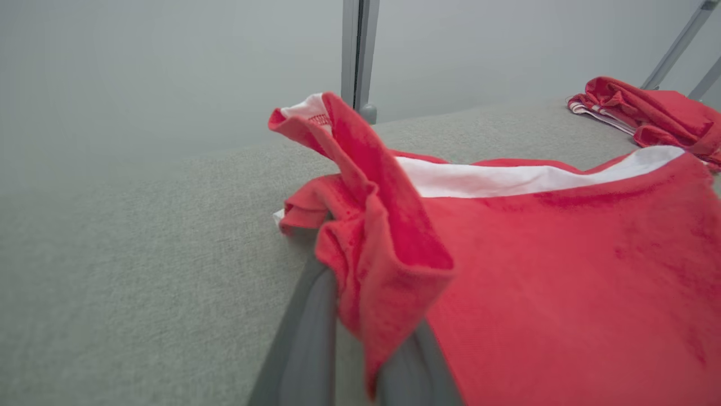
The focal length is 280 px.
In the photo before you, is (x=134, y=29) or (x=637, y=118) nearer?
(x=637, y=118)

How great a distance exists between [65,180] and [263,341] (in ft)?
2.000

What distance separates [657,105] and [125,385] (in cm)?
53.4

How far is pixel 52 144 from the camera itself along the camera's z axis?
444 mm

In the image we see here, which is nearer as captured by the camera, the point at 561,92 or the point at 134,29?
the point at 134,29

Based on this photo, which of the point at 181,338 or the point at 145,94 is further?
the point at 145,94

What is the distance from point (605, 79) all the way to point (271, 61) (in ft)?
1.648

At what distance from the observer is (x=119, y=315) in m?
0.149

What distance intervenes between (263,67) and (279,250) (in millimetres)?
414

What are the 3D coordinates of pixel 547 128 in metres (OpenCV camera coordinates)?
(0.228, -0.081, 0.329)

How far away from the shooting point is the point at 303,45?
48.3 centimetres

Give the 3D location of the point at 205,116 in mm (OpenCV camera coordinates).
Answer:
(-282, -145, 505)

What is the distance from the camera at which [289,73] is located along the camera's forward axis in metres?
0.505

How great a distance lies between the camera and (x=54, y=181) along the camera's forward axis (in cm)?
48.2

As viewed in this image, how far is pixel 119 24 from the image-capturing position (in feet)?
1.233

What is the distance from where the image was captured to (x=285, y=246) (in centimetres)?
18.6

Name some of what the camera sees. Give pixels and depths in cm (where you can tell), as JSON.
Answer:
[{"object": "metal post", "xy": [363, 57], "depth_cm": 54.0}, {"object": "bunched red hem", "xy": [377, 247]}]

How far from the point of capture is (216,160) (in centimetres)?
26.4
